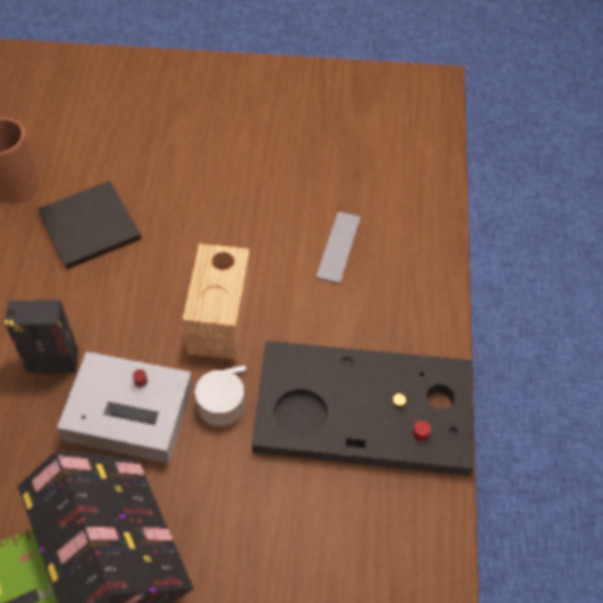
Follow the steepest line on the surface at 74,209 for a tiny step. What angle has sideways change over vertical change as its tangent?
90°
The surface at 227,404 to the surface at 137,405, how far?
76 mm
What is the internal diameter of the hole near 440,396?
24 mm
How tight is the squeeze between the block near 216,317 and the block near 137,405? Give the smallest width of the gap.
31 mm
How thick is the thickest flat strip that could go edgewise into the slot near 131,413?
14 mm
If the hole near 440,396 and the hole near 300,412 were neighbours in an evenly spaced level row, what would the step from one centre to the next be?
121 mm
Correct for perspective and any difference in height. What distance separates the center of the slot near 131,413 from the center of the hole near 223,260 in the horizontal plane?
156 mm
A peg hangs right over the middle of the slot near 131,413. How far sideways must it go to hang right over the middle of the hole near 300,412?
143 mm
